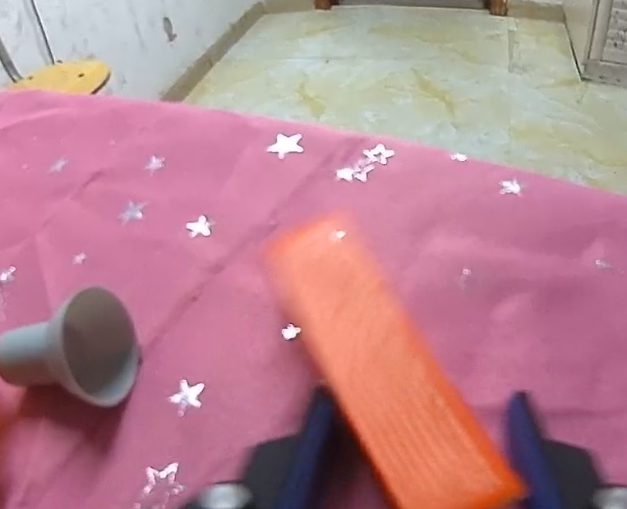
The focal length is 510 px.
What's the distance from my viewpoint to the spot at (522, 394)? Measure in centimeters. About 10.6 cm from the camera.
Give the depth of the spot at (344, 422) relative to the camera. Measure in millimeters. That's 111 mm.
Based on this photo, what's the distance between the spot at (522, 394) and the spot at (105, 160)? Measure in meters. The distance is about 0.209 m.
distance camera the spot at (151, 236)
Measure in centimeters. Estimated at 18.6 cm.
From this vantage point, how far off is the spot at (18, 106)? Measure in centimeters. It's roughly 30.7 cm from the lens.
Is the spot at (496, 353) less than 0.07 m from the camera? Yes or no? No
